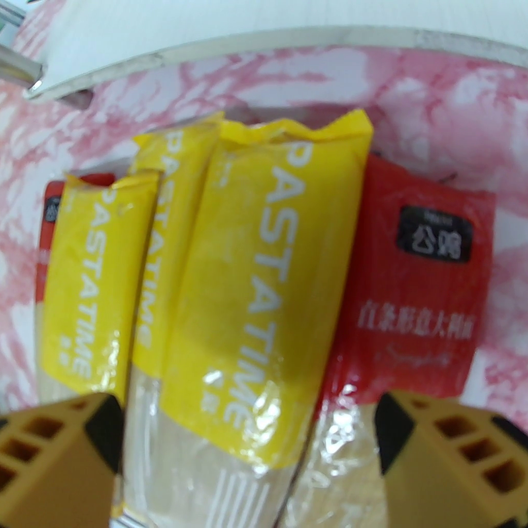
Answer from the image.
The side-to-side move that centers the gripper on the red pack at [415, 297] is 6.8 cm to the right.
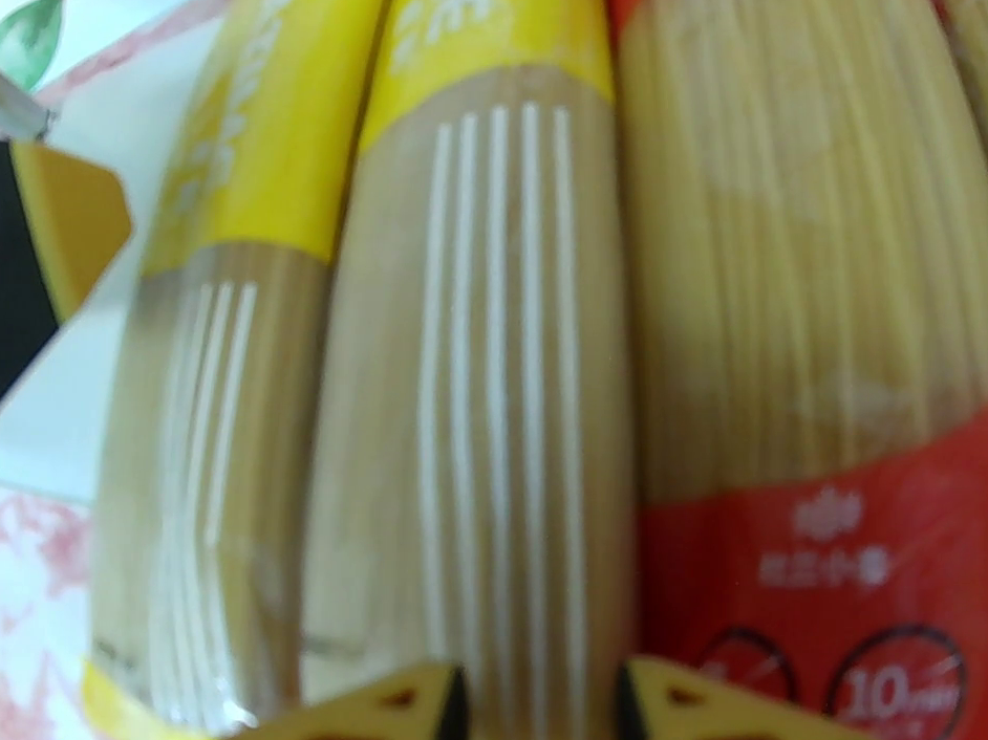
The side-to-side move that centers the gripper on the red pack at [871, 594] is 3.9 cm to the right.
